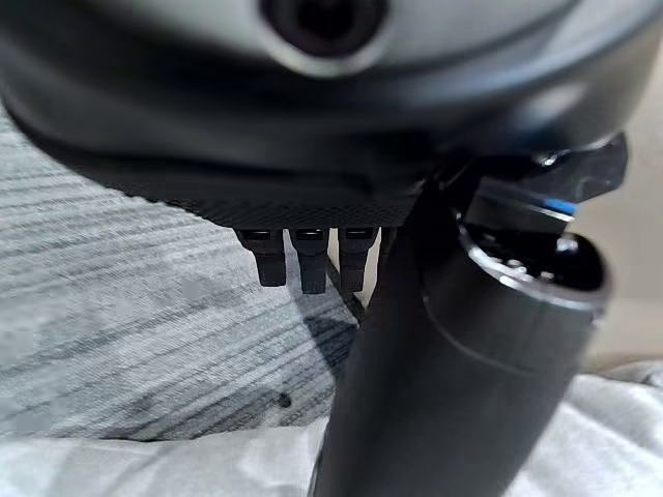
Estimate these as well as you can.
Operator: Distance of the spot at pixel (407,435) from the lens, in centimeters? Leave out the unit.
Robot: 7.1
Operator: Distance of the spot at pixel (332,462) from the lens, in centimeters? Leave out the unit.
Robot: 9.1
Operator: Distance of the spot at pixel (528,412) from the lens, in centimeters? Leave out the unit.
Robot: 6.4
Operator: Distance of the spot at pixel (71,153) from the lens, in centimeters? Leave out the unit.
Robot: 5.9
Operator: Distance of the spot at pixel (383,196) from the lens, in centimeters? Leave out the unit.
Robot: 7.5
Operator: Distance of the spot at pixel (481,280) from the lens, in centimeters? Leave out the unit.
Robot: 5.6
